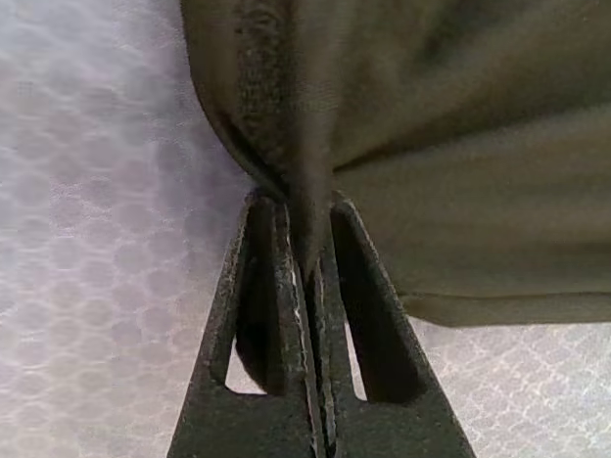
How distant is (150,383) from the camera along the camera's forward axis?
14.0cm

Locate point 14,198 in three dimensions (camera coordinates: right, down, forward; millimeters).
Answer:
(-55, -6, 115)

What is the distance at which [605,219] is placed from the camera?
0.140 m

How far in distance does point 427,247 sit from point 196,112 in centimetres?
5.6

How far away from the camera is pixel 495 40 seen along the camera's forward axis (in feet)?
0.380

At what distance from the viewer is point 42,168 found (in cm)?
11.4

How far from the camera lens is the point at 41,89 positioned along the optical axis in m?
0.109

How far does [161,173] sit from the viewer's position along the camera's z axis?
119 mm

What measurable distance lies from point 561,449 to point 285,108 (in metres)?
0.143

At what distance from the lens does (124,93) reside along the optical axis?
0.113 metres

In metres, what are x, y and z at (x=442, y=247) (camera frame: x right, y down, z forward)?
(0.028, 0.004, 0.139)

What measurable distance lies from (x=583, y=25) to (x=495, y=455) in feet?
0.408

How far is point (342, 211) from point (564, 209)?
0.175ft

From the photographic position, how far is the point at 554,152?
130mm

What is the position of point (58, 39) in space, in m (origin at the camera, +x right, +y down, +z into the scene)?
(-0.043, -0.033, 0.107)

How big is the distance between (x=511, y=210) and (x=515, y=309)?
28 millimetres

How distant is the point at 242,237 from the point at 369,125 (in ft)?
0.105

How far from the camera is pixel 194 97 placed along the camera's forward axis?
4.55 inches
